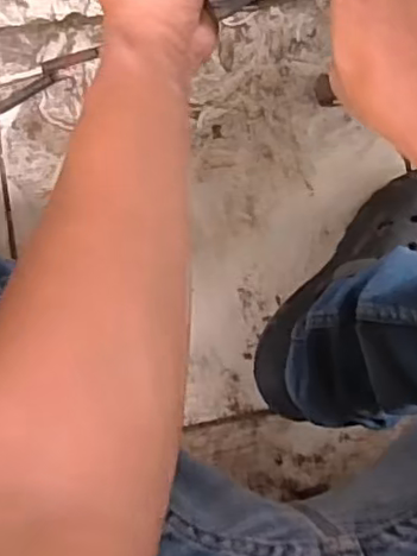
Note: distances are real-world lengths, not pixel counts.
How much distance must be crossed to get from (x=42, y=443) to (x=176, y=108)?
0.168 meters

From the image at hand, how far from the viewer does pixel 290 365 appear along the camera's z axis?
64.9 centimetres

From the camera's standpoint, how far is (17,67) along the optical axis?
649 millimetres

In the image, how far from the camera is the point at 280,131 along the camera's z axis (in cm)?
69.4

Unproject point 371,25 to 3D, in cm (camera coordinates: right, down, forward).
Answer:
(8.1, -12.5, 33.4)

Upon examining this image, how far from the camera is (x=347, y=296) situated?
0.592 metres

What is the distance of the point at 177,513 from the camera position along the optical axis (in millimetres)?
375

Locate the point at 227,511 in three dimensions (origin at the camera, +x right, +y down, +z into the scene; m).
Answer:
(0.010, 0.116, 0.393)

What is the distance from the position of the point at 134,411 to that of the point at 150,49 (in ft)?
0.554

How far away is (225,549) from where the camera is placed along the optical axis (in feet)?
1.198

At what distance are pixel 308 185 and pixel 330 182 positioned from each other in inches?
0.92

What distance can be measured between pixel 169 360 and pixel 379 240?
0.420m

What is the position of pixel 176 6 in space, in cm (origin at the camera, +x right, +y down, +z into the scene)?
(-1.6, -13.4, 33.1)

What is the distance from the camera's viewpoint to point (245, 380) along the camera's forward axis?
72.6 cm

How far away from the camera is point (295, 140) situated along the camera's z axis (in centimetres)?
69.6

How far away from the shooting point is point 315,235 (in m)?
0.718
